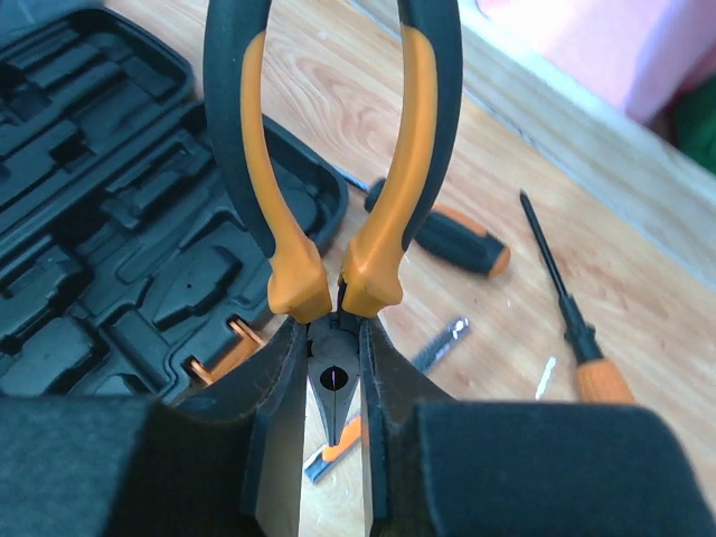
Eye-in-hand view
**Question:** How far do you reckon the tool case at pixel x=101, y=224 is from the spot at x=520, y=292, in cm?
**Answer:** Just about 27.5 centimeters.

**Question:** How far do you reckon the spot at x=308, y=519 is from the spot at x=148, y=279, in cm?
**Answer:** Just about 22.6 centimeters.

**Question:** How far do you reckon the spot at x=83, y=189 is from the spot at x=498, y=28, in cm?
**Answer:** Just about 29.3 centimeters.

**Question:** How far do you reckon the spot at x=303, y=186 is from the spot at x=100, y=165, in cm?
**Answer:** Just about 13.2 centimeters.

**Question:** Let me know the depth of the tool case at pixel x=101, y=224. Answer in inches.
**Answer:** 11.2 inches, roughly.

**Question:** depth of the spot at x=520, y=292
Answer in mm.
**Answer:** About 271 millimeters.

